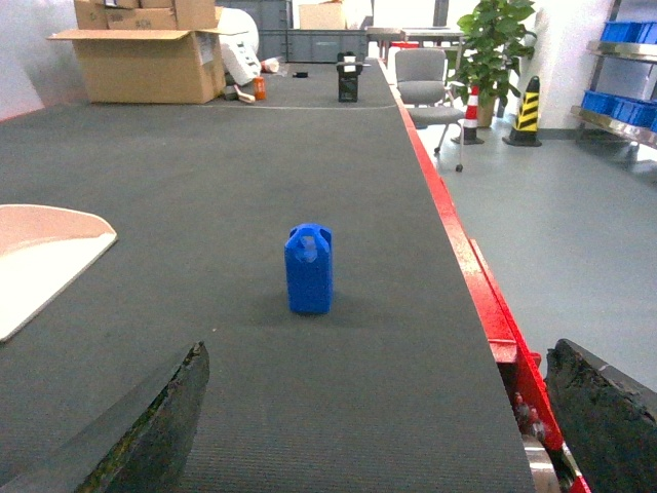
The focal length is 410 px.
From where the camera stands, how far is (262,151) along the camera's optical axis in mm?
1013

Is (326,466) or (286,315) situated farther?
(286,315)

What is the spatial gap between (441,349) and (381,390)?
3.27 inches

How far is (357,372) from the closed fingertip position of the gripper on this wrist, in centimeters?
29.7

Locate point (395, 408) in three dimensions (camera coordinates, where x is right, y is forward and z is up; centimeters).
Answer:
(5.4, 35.2, -13.0)

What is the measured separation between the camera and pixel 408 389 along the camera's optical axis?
1.207 ft

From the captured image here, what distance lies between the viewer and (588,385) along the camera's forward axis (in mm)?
84

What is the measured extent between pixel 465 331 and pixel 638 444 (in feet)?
1.230

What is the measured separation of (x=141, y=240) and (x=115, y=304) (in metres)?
0.162

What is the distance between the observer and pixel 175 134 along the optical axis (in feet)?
3.802

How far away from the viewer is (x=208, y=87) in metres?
1.582

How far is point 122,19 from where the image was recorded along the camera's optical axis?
4.748ft

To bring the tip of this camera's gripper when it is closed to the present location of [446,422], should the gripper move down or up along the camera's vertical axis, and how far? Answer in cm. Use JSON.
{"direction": "down", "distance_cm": 11.5}

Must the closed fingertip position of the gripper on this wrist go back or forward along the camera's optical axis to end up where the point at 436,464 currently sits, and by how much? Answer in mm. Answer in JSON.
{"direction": "forward", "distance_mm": 208}

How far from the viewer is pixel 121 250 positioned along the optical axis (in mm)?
589

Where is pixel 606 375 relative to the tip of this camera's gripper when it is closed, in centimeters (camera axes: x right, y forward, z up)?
(6.5, 0.8, -0.9)

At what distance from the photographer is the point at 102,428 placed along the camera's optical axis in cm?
6.8

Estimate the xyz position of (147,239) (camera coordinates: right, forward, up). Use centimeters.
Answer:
(-27.9, 61.5, 2.7)

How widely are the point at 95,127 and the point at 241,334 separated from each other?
1.105 m

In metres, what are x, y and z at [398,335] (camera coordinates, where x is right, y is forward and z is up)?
(0.069, 0.429, -0.082)

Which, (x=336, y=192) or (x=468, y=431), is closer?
(x=468, y=431)

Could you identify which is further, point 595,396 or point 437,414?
point 437,414

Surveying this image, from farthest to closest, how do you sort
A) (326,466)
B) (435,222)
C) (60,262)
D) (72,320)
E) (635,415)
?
(435,222) → (60,262) → (72,320) → (326,466) → (635,415)

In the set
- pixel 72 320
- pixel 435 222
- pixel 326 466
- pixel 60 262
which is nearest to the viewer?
pixel 326 466

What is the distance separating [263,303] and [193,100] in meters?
1.323

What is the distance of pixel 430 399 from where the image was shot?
359 mm

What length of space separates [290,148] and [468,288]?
0.670 meters
